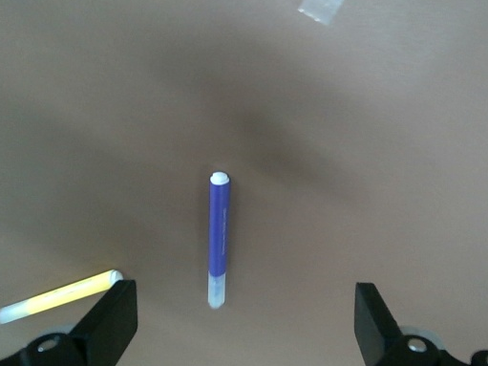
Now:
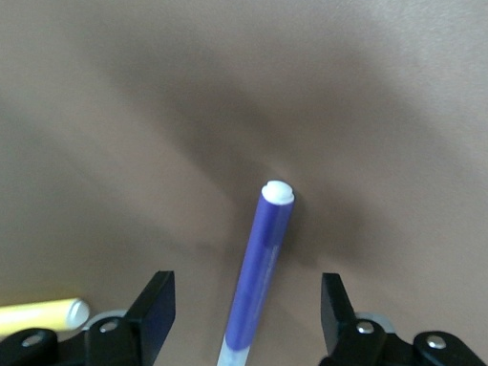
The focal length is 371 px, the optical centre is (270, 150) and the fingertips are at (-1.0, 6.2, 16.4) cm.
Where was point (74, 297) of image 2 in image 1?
[111, 269]
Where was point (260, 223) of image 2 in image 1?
[213, 196]
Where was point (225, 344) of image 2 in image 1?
[209, 272]
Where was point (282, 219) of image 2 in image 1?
[224, 191]
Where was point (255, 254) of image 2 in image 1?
[213, 213]
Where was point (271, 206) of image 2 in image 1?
[216, 187]
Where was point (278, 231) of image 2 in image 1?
[223, 198]
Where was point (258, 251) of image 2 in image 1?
[216, 212]
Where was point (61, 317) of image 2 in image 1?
[106, 283]
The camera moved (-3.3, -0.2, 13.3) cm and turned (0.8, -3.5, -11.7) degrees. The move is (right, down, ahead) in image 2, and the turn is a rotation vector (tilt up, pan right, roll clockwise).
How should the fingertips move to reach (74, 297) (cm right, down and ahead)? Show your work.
Same point in image 1: (111, 269)
Lens distortion: small
With the camera's turn undone = (111, 269) rotated by (-0.8, 3.5, 11.7) degrees = (116, 240)
Parallax in y = 240 - 297 = -57 px
Pixels from centre = 240 - 150 = 90 px
Depth = (focal length · move down - pixels from centre · move ahead) / parallax = (371 · (-0.2) - 90 · 13.3) / (-57) = (-74.2 - 1197) / (-57) = -1271.2 / (-57) = 22.3 cm
Right of the camera = (x - centre x) · depth / focal length = (74 - 270) · 22.3 / 371 = -11.8 cm
Down from the camera = (y - centre y) · depth / focal length = (297 - 150) · 22.3 / 371 = 8.8 cm
Offset = (right, down, depth) - fingertips = (-11.8, 8.8, 22.3) - (-1.0, 6.2, 16.4) = (-10.8, 2.6, 5.9) cm
Between the fingers? no
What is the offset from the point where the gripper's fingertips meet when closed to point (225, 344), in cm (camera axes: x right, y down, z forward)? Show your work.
Same point in image 1: (209, 272)
Lens distortion: small
With the camera's turn undone = (209, 272) rotated by (-0.8, 3.5, 11.7) degrees = (208, 264)
Parallax in y = 264 - 344 = -80 px
Pixels from centre = 264 - 150 = 114 px
Depth = (focal length · move down - pixels from centre · move ahead) / parallax = (371 · (-0.2) - 114 · 13.3) / (-80) = (-74.2 - 1516.2) / (-80) = -1590.4 / (-80) = 19.9 cm
Right of the camera = (x - centre x) · depth / focal length = (225 - 270) · 19.9 / 371 = -2.4 cm
Down from the camera = (y - centre y) · depth / focal length = (344 - 150) · 19.9 / 371 = 10.4 cm
Offset = (right, down, depth) - fingertips = (-2.4, 10.4, 19.9) - (-1.0, 6.2, 16.4) = (-1.4, 4.2, 3.5) cm
Between the fingers? no
